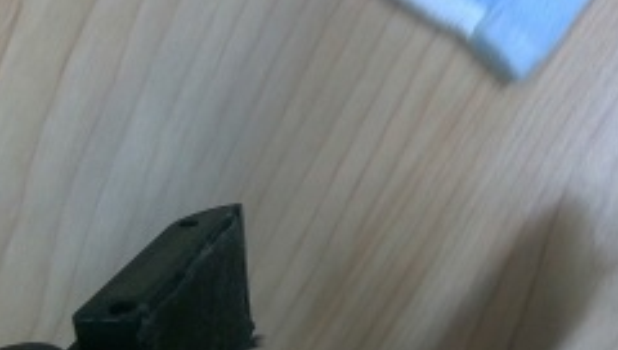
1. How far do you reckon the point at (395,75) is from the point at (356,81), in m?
About 0.008 m, straight-line.
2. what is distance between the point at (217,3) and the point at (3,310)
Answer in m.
Straight line: 0.085 m.
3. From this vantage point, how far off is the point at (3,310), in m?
About 0.138 m.
